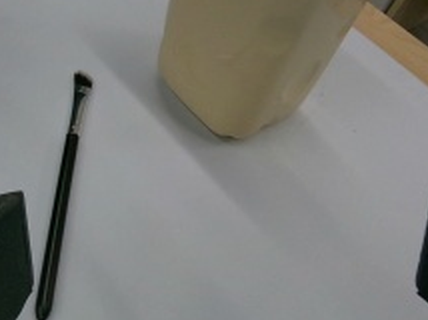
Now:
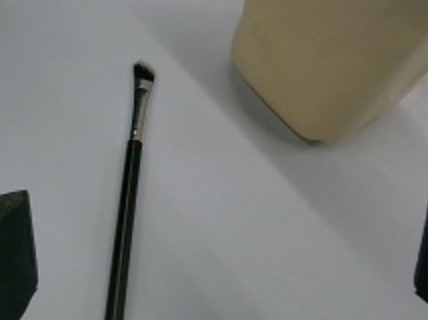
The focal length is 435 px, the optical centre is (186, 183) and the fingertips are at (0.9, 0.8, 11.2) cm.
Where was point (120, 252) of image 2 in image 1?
[56, 221]
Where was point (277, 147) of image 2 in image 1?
[195, 142]
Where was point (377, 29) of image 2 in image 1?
[257, 41]
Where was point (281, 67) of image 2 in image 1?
[194, 75]
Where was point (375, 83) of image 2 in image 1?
[264, 85]
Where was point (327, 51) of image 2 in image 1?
[226, 60]
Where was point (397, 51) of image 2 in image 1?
[274, 58]
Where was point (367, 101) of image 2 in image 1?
[261, 101]
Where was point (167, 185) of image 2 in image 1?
[99, 170]
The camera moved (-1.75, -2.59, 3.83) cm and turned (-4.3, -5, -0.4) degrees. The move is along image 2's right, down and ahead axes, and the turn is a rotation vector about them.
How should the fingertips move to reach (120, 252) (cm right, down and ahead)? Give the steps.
In image 1: (56, 221)
Lens distortion: small
With the camera's turn undone = (56, 221) rotated by (4.3, 5, 0.4) degrees = (97, 187)
Parallax in y = 187 − 252 = -65 px
Pixels from centre = 187 − 183 = 4 px
Depth = (focal length × move down − pixels from centre × move ahead) / parallax = (435 × (-2.59) − 4 × 3.83) / (-65) = (-1126.65 − 15.32) / (-65) = -1141.97 / (-65) = 17.6 cm
Right of the camera = (x − centre x) × depth / focal length = (120 − 186) × 17.6 / 435 = -2.7 cm
Down from the camera = (y − centre y) × depth / focal length = (252 − 183) × 17.6 / 435 = 2.8 cm
Offset = (right, down, depth) − fingertips = (-2.7, 2.8, 17.6) − (0.9, 0.8, 11.2) = (-3.6, 2.0, 6.4) cm
Between the fingers? no
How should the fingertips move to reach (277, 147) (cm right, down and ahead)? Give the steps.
In image 1: (195, 142)
Lens distortion: small
With the camera's turn undone = (195, 142) rotated by (4.3, 5, 0.4) degrees = (234, 109)
Parallax in x = 234 − 277 = -43 px
Pixels from centre = 234 − 186 = 48 px
Depth = (focal length × move right − pixels from centre × move ahead) / parallax = (435 × (-1.75) − 48 × 3.83) / (-43) = (-761.25 − 183.84) / (-43) = -945.09 / (-43) = 22.0 cm
Right of the camera = (x − centre x) × depth / focal length = (277 − 186) × 22.0 / 435 = 4.6 cm
Down from the camera = (y − centre y) × depth / focal length = (147 − 183) × 22.0 / 435 = -1.8 cm
Offset = (right, down, depth) − fingertips = (4.6, -1.8, 22.0) − (0.9, 0.8, 11.2) = (3.7, -2.6, 10.8) cm
Between the fingers? no
